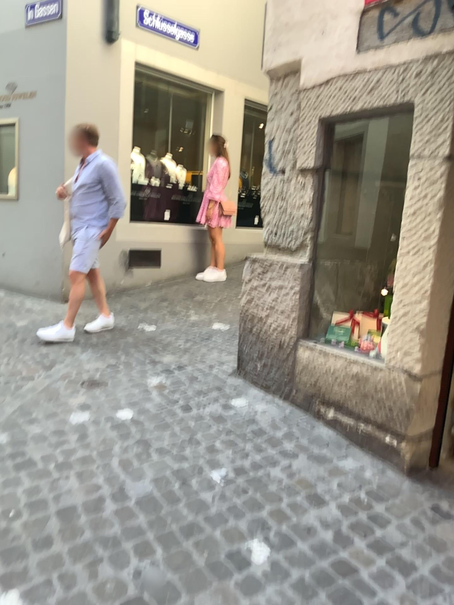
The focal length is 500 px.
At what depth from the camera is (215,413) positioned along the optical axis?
2.90 m

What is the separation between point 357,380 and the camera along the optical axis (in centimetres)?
263

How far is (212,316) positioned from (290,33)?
2677mm

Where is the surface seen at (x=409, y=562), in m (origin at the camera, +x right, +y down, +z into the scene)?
(0.68, 0.98, 1.88)

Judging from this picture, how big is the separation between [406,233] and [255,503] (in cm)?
140

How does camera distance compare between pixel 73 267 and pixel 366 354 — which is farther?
pixel 73 267

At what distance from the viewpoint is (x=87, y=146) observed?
4031 mm

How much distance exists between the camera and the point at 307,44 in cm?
279

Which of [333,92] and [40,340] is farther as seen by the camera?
[40,340]

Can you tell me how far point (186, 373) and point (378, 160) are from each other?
183cm

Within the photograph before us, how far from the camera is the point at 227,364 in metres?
3.67

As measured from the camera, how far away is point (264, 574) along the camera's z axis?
5.74ft

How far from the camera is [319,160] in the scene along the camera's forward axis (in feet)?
9.39

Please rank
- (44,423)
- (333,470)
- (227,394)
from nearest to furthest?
(333,470), (44,423), (227,394)

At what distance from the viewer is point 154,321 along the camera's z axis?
470 cm

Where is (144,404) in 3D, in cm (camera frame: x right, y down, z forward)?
(-49, 61, 296)

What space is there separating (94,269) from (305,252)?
2.02 meters

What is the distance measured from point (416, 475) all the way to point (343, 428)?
434 millimetres

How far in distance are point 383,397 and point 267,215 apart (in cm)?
135

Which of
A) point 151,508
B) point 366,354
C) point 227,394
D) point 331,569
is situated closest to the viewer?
point 331,569

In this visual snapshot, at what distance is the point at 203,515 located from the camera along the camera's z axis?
2.03m

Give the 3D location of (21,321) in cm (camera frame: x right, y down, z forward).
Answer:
(-185, 19, 450)

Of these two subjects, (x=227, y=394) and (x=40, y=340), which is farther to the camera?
(x=40, y=340)
